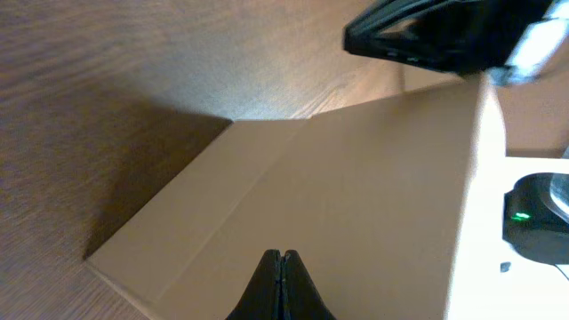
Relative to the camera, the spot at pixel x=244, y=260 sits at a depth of 0.138 m.
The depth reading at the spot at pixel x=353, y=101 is 0.592 m.
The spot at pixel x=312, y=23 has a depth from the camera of 0.445 m.
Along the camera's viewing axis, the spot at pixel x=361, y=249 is 0.110 m out.
